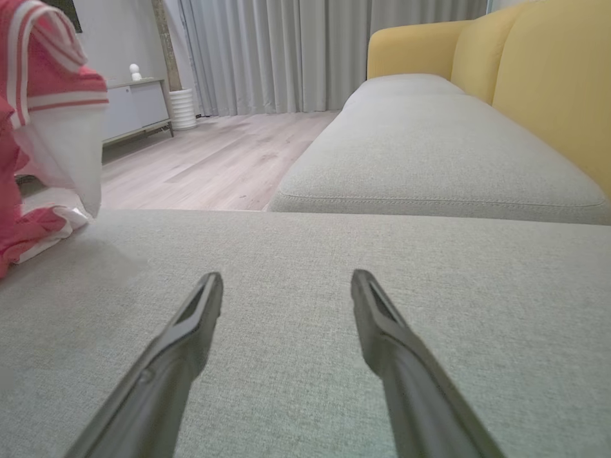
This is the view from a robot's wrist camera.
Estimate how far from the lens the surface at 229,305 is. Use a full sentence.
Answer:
The camera is separated from the surface at 229,305 by 23 centimetres.
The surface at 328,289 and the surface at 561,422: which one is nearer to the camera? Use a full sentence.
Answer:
Between the surface at 561,422 and the surface at 328,289, the nearer to the camera turns out to be the surface at 561,422.
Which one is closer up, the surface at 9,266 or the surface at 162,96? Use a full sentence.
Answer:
Between the surface at 9,266 and the surface at 162,96, the one more in the foreground is the surface at 9,266.
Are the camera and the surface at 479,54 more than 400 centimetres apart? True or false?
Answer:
False.
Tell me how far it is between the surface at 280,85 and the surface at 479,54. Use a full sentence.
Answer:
From the surface at 280,85 to the surface at 479,54 it is 235 centimetres.
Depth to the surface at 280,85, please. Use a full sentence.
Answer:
From the lens, the surface at 280,85 is about 354 centimetres away.
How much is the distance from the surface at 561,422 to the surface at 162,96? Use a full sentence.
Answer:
As the crow flies, the surface at 561,422 to the surface at 162,96 is 320 centimetres.
